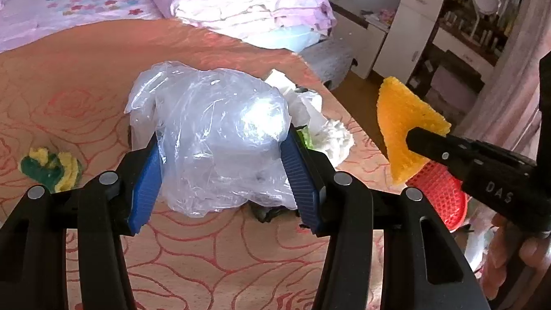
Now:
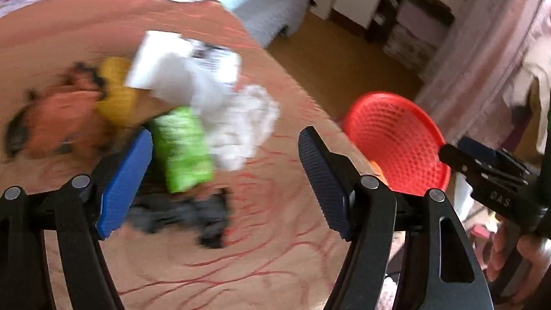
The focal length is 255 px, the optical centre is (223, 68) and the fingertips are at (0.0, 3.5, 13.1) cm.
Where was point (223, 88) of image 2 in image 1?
[322, 118]
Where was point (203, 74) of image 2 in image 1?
[310, 106]
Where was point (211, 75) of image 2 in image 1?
[314, 107]
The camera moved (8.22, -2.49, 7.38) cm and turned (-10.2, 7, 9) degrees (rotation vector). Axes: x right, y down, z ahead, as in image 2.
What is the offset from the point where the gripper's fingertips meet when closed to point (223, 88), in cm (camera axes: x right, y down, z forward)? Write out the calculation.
In image 1: (322, 118)
Lens distortion: too large to triangulate
Depth by eye ≈ 21.1 cm
Right of the camera = (x − centre x) × depth ÷ focal length = (223 − 223) × 21.1 ÷ 255 = 0.0 cm
Down from the camera = (y − centre y) × depth ÷ focal length = (88 − 68) × 21.1 ÷ 255 = 1.7 cm
From the fingertips = (right, down, depth) − fingertips = (0.0, 1.7, 21.1) − (0.0, 3.5, 13.1) = (0.0, -1.8, 8.0) cm
Between the fingers? no
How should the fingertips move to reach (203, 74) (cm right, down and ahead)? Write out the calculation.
In image 1: (310, 106)
Lens distortion: too large to triangulate
Depth by eye ≈ 21.0 cm
Right of the camera = (x − centre x) × depth ÷ focal length = (203 − 223) × 21.0 ÷ 255 = -1.6 cm
Down from the camera = (y − centre y) × depth ÷ focal length = (74 − 68) × 21.0 ÷ 255 = 0.5 cm
From the fingertips = (right, down, depth) − fingertips = (-1.6, 0.5, 21.0) − (0.0, 3.5, 13.1) = (-1.6, -3.0, 7.9) cm
Between the fingers? no
